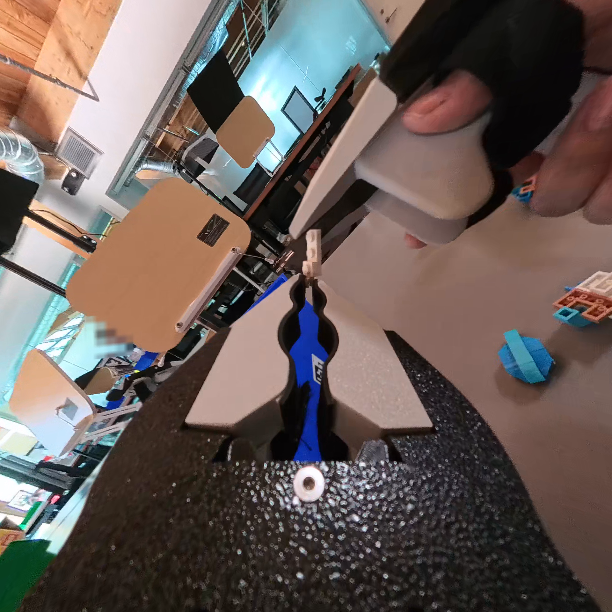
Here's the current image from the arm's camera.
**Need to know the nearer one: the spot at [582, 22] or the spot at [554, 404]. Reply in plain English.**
Between the spot at [582, 22] and the spot at [554, 404], the one that comes first in depth is the spot at [582, 22].

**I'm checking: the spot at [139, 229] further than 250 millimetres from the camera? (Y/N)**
Y

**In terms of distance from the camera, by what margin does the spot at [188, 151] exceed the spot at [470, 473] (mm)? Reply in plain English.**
Measured from the camera, the spot at [188, 151] sits behind the spot at [470, 473] by 1411 millimetres.

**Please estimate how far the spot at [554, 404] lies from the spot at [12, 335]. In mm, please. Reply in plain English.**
The distance of the spot at [554, 404] from the spot at [12, 335] is about 6099 millimetres.

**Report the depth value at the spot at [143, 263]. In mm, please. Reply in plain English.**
From where the picture was taken, the spot at [143, 263] is about 527 millimetres away.

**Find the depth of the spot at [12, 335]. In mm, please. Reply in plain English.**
The estimated depth of the spot at [12, 335] from the camera is 3996 millimetres.

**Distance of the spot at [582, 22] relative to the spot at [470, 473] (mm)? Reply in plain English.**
A string stretched from the spot at [470, 473] to the spot at [582, 22] would measure 126 millimetres.

